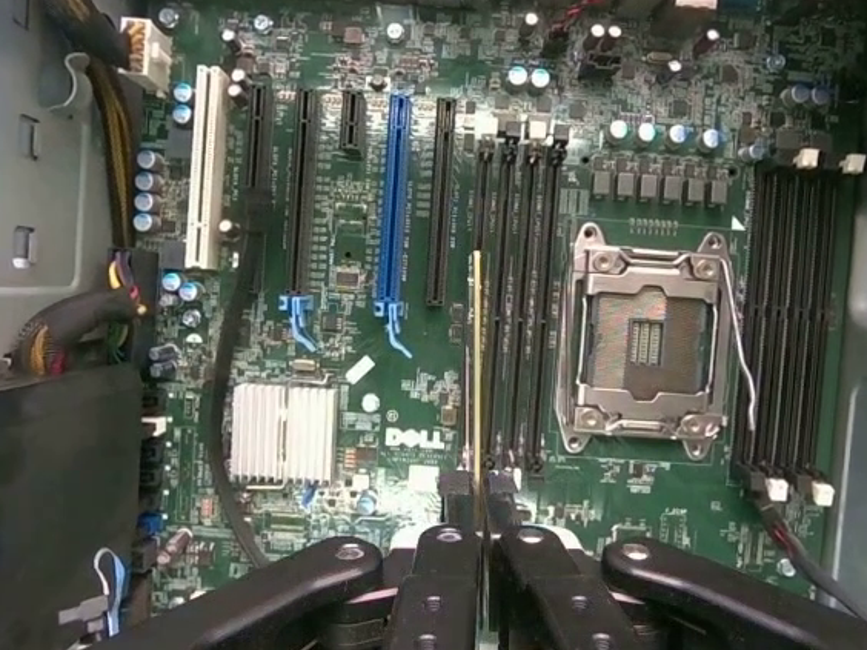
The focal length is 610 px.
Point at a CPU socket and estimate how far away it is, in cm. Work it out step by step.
Position in the image: (644, 338)
Edge pixels: (638, 437), (650, 249)
Apparent size = sqrt((650 - 638)**2 + (437 - 249)**2) = 188 px
Real size ~ 8.4 cm
Depth = focal length * real size / apparent size = 610 * 8.4 / 188 = 27.3 cm
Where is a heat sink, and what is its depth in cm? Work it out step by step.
Position in the image: (282, 434)
Edge pixels: (232, 431), (334, 435)
Apparent size = sqrt((334 - 232)**2 + (435 - 431)**2) = 102 px
Real size ~ 4.5 cm
Depth = focal length * real size / apparent size = 610 * 4.5 / 102 = 26.9 cm
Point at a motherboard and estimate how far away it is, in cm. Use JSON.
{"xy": [342, 97], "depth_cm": 27.0}
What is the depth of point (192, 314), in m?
0.271
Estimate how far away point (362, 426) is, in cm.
27.5
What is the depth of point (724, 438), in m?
0.277
